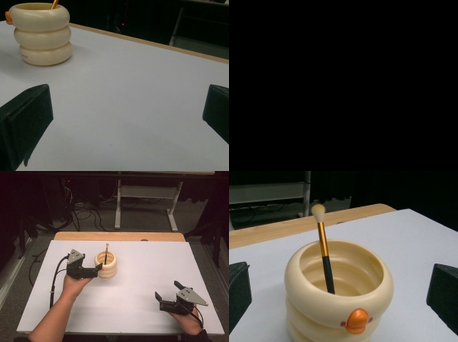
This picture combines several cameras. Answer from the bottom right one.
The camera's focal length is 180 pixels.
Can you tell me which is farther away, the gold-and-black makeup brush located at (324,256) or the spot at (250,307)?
The spot at (250,307) is more distant.

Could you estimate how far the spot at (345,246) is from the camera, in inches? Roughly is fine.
The camera is 8 in from the spot at (345,246).

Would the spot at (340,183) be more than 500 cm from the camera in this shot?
No

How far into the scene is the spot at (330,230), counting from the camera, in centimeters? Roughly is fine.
41 cm from the camera.

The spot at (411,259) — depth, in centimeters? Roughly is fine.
About 38 cm from the camera.

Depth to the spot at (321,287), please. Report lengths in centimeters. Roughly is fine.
Its depth is about 23 cm.

